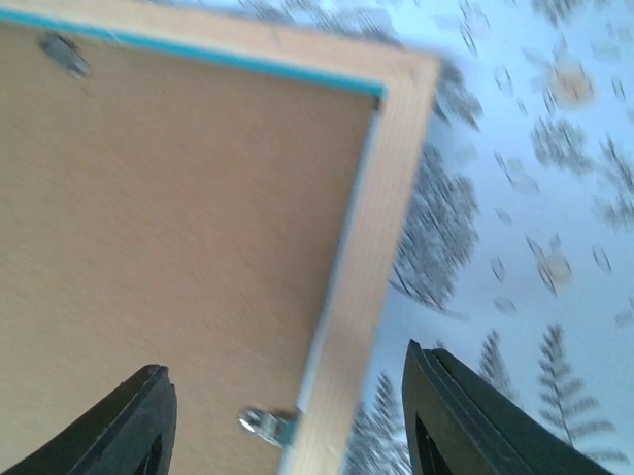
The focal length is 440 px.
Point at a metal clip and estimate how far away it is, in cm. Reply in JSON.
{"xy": [269, 426], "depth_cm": 14.8}
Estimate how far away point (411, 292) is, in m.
0.152
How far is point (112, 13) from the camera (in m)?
0.179
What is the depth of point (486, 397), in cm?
6.9
